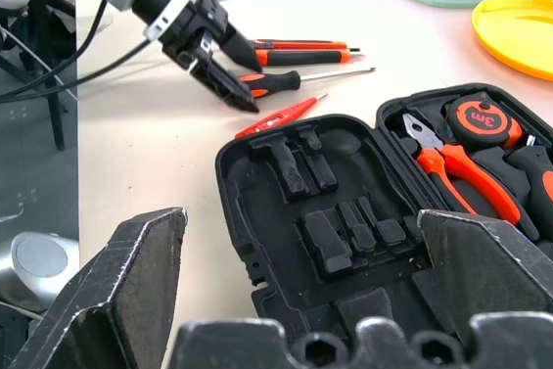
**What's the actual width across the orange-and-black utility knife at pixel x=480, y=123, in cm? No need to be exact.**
6 cm, roughly.

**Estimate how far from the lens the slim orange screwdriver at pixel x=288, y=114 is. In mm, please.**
382 mm from the camera.

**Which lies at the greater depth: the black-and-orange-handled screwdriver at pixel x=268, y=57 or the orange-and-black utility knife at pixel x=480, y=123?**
The black-and-orange-handled screwdriver, I'd say.

